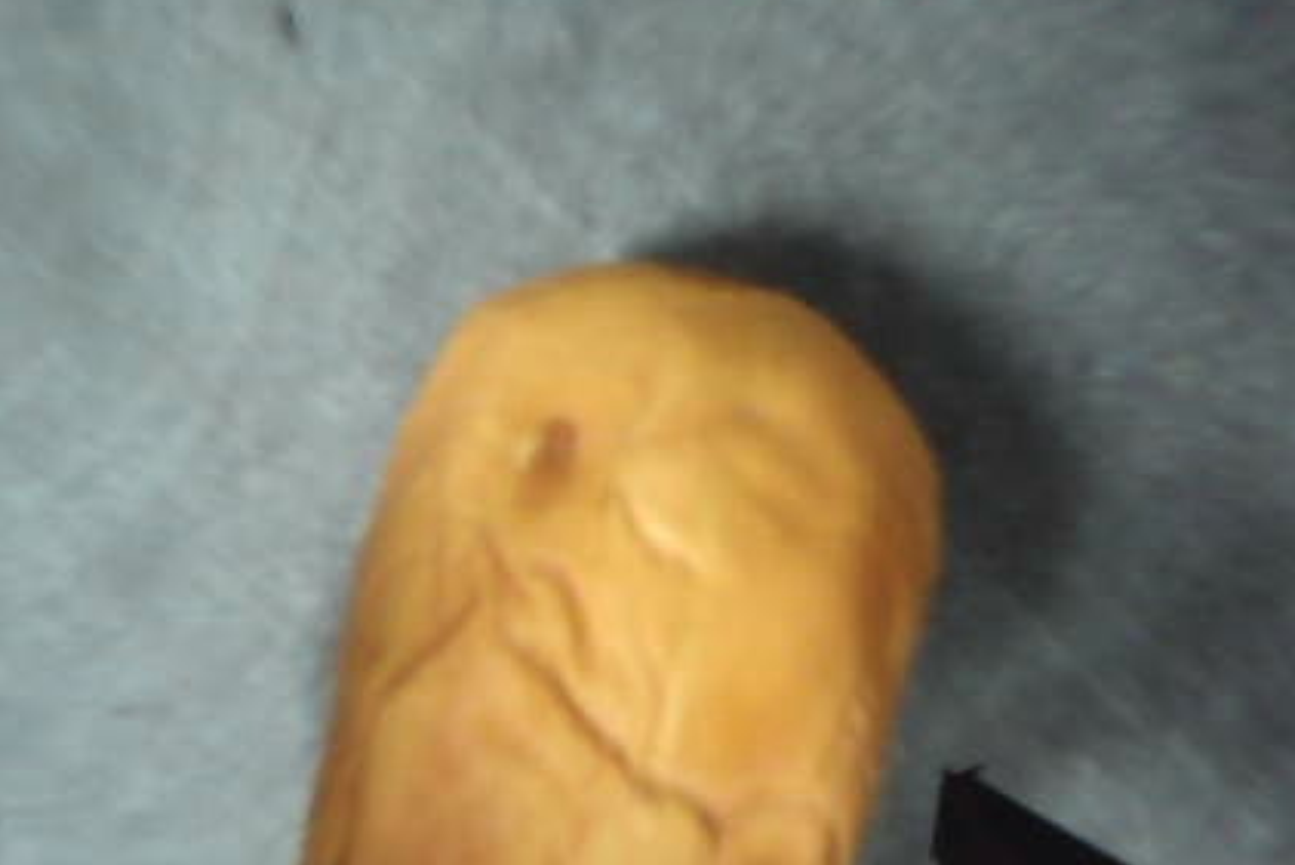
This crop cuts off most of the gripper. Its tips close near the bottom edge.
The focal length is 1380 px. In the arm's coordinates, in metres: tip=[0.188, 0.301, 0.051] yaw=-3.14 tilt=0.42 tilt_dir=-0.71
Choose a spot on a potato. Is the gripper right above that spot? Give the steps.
Potato: pixel (607, 746)
Going straight down, the gripper lands at: (472, 827)
Offset right in the image ≈ 0.016 m
Offset up in the image ≈ 0.014 m
Image right, in the arm's axes = (cos(yaw), sin(yaw)) = (cos(-3.14), sin(-3.14)) = (-1.000, -0.002)
Image up, in the arm's axes = (-sin(yaw), cos(yaw)) = (0.002, -1.000)
Move = offset right × image right + offset up × image up = 0.016 × (-1.000, -0.002) + 0.014 × (0.002, -1.000) = (-0.016, -0.014) m
New position = tip + move = (0.188, 0.301) + (-0.016, -0.014) = (0.172, 0.287) m
Distance to move = √((-0.016)² + (-0.014)²) = 0.021 m
Lined up (within 0.02 m)? 0.021 ≥ 0.02, so no
